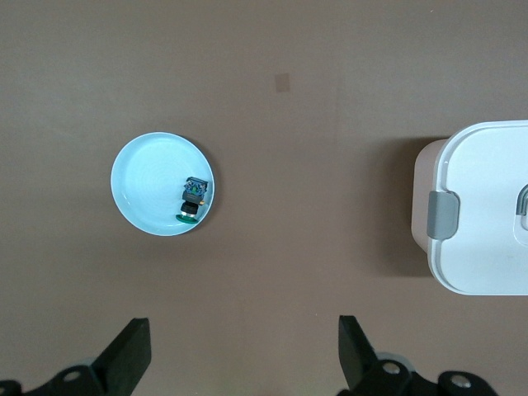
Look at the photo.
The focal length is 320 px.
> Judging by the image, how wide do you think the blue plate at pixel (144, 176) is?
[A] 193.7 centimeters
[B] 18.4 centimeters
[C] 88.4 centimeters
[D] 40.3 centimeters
B
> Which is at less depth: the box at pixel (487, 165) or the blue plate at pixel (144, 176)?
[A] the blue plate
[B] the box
B
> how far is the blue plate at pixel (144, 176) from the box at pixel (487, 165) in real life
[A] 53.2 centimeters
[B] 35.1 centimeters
A
